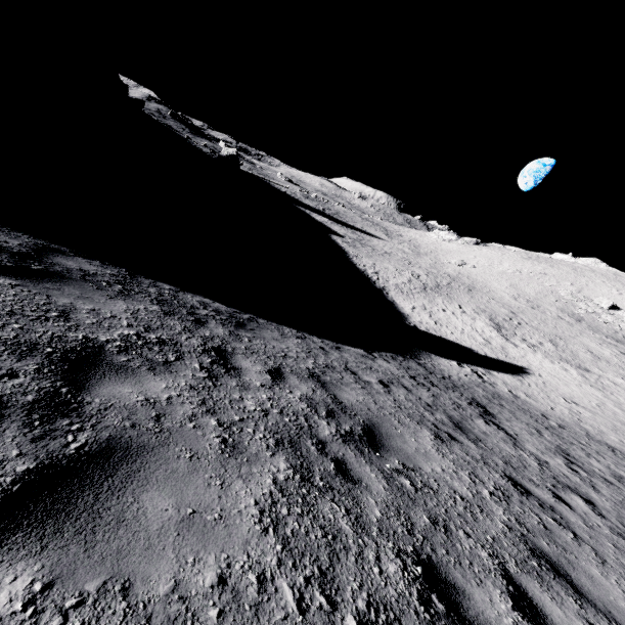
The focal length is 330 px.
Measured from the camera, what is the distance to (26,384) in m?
2.74

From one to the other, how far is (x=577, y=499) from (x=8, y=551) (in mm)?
8753

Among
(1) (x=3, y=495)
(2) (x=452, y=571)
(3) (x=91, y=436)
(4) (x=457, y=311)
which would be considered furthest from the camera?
(4) (x=457, y=311)

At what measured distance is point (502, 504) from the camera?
4.85 m

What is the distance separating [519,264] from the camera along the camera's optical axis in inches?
2471

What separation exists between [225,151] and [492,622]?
8521 centimetres

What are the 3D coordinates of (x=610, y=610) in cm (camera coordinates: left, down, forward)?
(-317, 318, 351)

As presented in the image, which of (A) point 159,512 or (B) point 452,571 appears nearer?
(A) point 159,512

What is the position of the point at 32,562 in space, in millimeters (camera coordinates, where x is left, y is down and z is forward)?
(1419, 1263, 1624)

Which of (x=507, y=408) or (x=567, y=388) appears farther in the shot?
(x=567, y=388)

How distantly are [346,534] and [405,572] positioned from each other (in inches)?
21.1

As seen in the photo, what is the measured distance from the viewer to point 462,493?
4.68 m

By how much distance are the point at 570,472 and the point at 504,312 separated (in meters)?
32.7

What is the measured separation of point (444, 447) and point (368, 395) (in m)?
1.80

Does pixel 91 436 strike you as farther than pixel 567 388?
No

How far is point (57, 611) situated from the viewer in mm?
1497

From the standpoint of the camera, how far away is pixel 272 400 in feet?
15.4

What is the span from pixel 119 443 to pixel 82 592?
3.74 feet

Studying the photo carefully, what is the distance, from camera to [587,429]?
15.2 m

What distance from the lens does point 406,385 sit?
10.3 meters

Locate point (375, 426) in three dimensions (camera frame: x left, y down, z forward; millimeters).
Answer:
(-1097, 1976, 5688)

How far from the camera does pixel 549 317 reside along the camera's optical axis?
40.7 metres

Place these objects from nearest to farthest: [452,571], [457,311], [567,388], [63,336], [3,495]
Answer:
1. [3,495]
2. [452,571]
3. [63,336]
4. [567,388]
5. [457,311]
